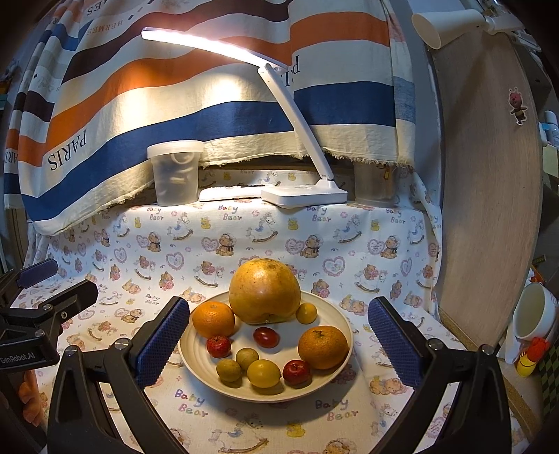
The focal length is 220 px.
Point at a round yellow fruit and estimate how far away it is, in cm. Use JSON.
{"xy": [265, 290], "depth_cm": 21.6}
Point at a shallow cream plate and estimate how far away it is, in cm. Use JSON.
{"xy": [195, 355], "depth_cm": 19.1}
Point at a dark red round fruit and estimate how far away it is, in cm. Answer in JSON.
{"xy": [266, 338], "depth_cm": 21.2}
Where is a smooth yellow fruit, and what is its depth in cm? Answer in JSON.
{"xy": [262, 372], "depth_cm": 15.6}
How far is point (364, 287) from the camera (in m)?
0.310
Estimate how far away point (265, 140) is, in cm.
37.6
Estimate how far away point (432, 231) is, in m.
0.304
